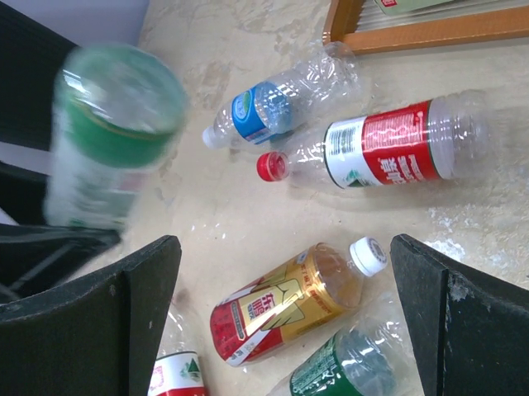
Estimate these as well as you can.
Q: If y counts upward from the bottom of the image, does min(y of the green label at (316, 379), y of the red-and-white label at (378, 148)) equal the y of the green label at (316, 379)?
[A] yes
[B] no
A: A
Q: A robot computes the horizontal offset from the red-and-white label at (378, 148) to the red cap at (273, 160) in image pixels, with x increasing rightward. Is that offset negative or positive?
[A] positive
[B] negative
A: B
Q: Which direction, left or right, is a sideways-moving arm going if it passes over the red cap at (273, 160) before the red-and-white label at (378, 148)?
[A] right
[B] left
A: A
